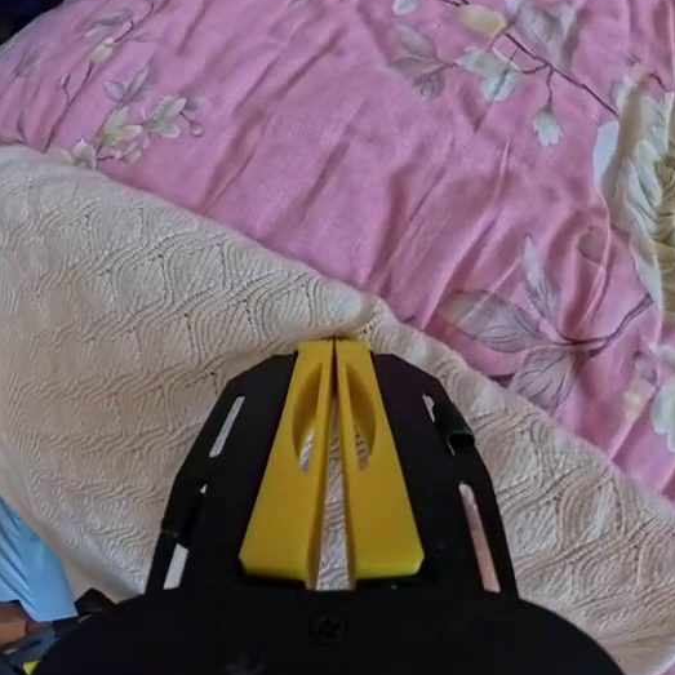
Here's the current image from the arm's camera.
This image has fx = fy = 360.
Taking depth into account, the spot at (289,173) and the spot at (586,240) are 147 millimetres apart.
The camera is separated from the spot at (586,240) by 148 millimetres.
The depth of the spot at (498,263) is 149 millimetres.
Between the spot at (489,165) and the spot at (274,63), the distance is 129 millimetres.
